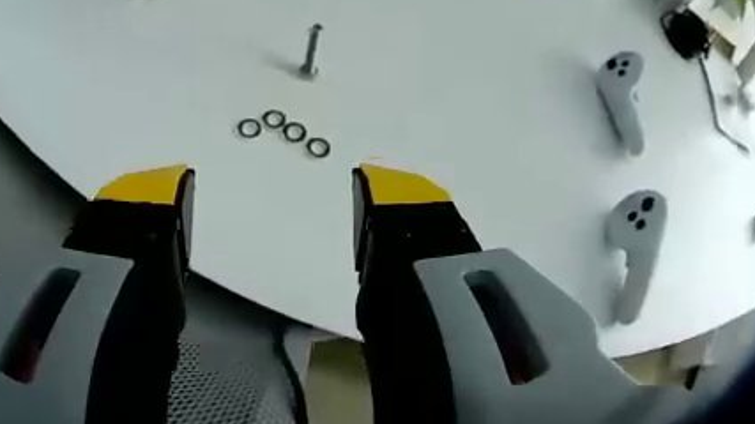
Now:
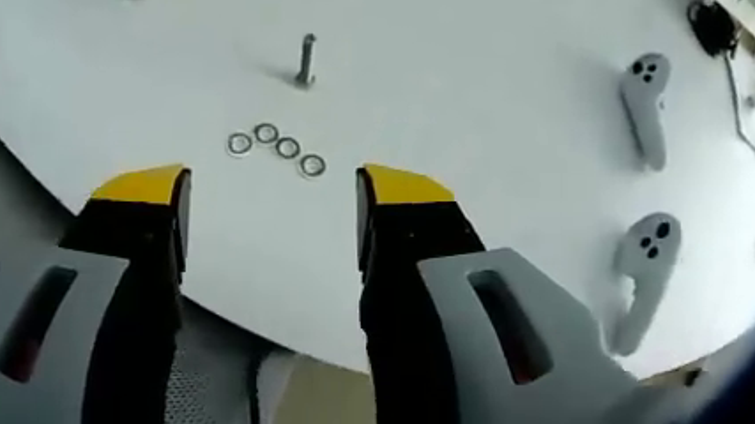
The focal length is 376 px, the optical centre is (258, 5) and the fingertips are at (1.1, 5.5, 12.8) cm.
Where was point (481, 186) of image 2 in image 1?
[473, 170]
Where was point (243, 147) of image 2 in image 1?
[253, 132]
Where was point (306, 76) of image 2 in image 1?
[310, 68]
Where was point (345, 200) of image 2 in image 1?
[344, 196]
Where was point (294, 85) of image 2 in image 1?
[298, 76]
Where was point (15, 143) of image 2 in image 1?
[20, 126]
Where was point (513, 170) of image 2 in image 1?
[501, 157]
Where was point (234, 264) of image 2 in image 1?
[242, 244]
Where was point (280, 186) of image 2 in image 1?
[286, 168]
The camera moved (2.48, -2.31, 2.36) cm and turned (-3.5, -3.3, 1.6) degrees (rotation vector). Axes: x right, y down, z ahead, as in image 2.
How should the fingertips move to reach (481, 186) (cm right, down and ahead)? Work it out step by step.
Match in image 1: (473, 170)
Lens distortion: too large to triangulate
Depth by eye ≈ 22.2 cm
Right of the camera ≈ 16.8 cm
Down from the camera ≈ 13.6 cm
From the fingertips = (right, down, depth) − fingertips = (16.8, 13.6, 22.2) − (1.1, 5.5, 12.8) = (15.7, 8.1, 9.4) cm
Between the fingers? no
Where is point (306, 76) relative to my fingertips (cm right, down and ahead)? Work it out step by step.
Match in image 1: (310, 68)
Lens distortion: small
Without the rotation = (310, 68) rotated by (3.5, 3.3, -1.6) degrees = (333, 43)
Disparity in y = 43 − 76 = -33 px
Pixels from centre = 43 − 5 = 38 px
Depth = (focal length × move down − pixels from centre × move ahead) / disparity = (376 × (-2.31) − 38 × 2.36) / (-33) = (-868.56 − 89.68) / (-33) = -958.24 / (-33) = 29.0 cm
Right of the camera = (x − centre x) × depth / focal length = (306 − 258) × 29.0 / 376 = 3.7 cm
Down from the camera = (y − centre y) × depth / focal length = (76 − 5) × 29.0 / 376 = 5.5 cm
From the fingertips = (right, down, depth) − fingertips = (3.7, 5.5, 29.0) − (1.1, 5.5, 12.8) = (2.6, 0.0, 16.2) cm
Between the fingers? no
